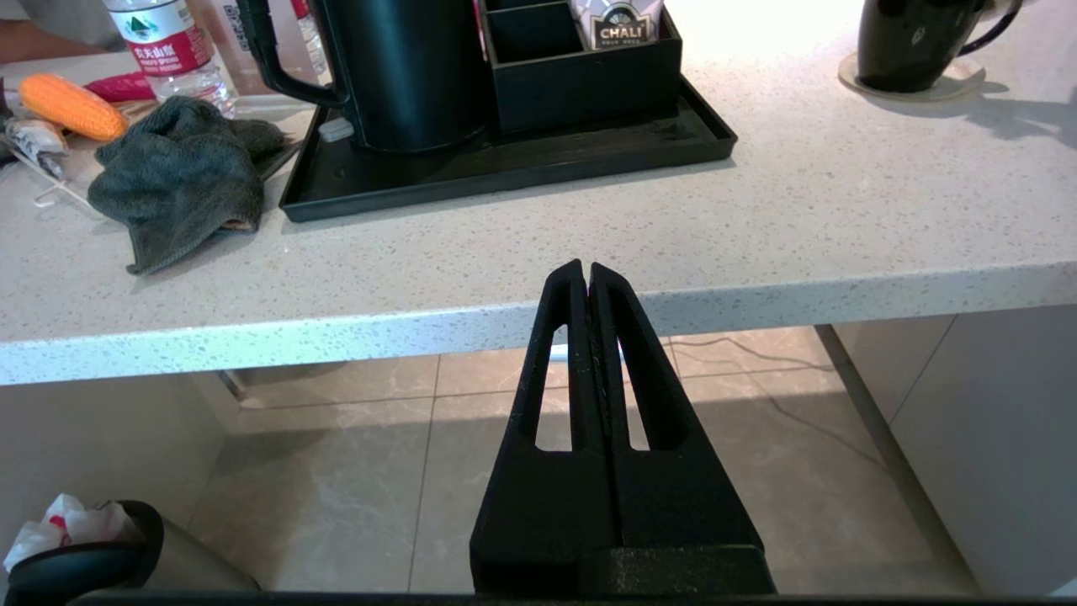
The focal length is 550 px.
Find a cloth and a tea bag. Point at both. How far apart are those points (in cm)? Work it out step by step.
Cloth: at (188, 165), depth: about 44.3 cm
Tea bag: at (633, 28), depth: about 47.7 cm
Offset in the image plane: about 39.1 cm
Depth offset = 47.7 - 44.3 = 3.4 cm
Distance = sqrt(offset in the image plane^2 + depth offset^2) = sqrt(39.1^2 + 3.4^2) = 39.2 cm
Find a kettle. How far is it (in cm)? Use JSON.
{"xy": [409, 91], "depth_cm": 44.4}
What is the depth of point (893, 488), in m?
1.08
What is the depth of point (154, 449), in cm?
112.8
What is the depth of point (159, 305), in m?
0.37
